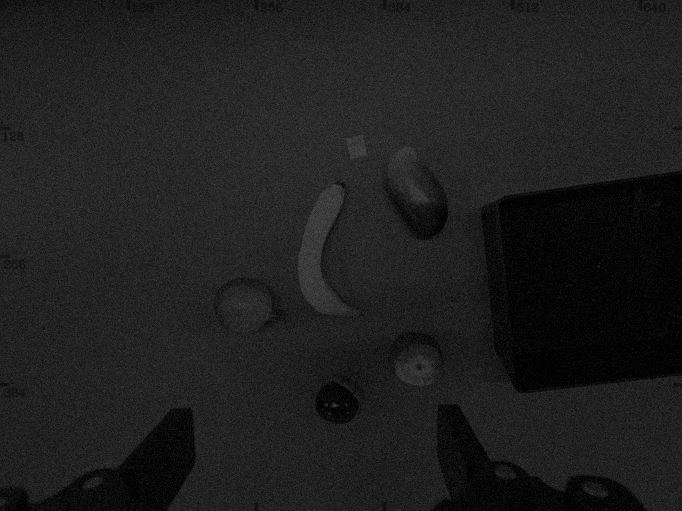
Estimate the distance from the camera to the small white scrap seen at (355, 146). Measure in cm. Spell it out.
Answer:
fifty-seven centimetres
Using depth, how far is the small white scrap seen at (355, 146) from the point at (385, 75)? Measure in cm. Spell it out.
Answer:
ten centimetres
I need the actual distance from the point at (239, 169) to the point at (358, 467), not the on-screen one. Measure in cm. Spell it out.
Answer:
forty-eight centimetres
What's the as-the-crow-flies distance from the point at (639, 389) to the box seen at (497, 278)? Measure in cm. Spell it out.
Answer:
thirty centimetres
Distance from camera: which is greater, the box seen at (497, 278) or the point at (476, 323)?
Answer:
the point at (476, 323)
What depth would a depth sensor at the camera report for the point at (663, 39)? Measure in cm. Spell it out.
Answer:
fifty-three centimetres
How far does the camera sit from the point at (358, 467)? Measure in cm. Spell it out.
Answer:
sixty-three centimetres
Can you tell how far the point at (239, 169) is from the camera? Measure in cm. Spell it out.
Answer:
fifty-eight centimetres
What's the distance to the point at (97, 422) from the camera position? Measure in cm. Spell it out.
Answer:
sixty-five centimetres
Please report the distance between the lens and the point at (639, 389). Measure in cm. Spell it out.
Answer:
fifty-nine centimetres
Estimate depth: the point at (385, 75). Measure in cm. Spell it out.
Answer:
fifty-six centimetres
